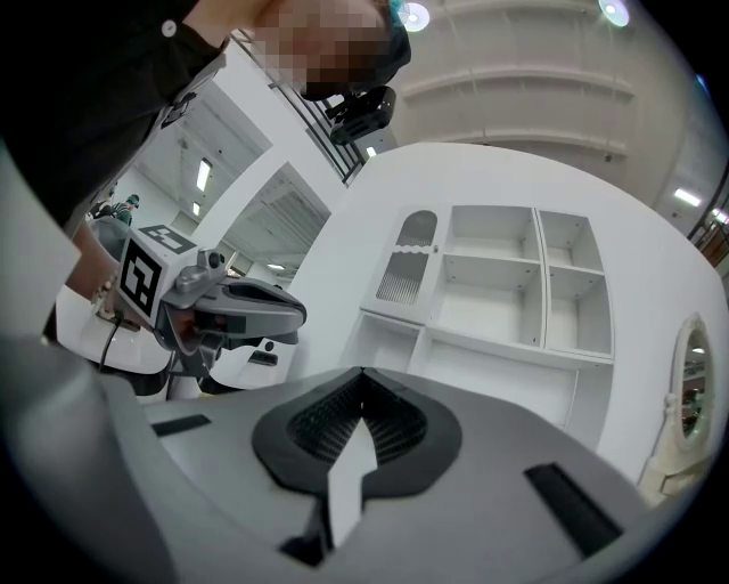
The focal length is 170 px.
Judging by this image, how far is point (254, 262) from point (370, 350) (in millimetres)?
6935

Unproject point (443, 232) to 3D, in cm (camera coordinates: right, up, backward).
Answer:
(36.0, 24.8, -73.3)

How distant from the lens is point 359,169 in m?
2.391

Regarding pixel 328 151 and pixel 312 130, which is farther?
pixel 328 151

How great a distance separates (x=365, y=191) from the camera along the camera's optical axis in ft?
5.971

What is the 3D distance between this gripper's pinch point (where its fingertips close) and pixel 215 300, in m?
0.141

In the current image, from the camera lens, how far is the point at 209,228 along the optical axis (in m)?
0.996

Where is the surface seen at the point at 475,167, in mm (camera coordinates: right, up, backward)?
(972, 1050, -1184)

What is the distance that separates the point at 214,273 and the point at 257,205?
3.119m

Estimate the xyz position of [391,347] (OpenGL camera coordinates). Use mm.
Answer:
(136, -324, -870)

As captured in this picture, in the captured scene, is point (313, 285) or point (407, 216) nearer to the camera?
point (407, 216)

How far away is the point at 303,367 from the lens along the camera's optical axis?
1.062m

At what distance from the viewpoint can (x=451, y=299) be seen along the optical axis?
2.731 ft

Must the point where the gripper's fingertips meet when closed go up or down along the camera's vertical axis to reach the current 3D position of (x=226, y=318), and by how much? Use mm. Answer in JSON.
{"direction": "up", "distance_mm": 23}

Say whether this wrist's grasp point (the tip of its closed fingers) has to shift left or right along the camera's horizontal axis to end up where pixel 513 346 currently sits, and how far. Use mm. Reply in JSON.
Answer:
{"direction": "right", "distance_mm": 475}

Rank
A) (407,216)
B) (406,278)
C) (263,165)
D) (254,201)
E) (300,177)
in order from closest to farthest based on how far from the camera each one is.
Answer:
(406,278), (407,216), (263,165), (300,177), (254,201)

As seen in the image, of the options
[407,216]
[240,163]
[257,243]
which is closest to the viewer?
[407,216]

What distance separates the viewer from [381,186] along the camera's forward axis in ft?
5.604

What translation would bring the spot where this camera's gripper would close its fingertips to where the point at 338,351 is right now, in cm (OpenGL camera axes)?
(-15.5, -34.7, -88.9)

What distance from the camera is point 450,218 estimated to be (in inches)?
29.74

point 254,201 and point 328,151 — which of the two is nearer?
point 328,151

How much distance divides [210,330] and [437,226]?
87.1 cm

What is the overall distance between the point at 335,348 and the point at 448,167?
1.831m

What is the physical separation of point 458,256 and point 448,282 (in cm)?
24.6

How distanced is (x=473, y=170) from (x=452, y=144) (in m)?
0.739

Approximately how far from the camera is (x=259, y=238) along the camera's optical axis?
3.765 meters

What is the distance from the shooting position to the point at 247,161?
173.7 centimetres
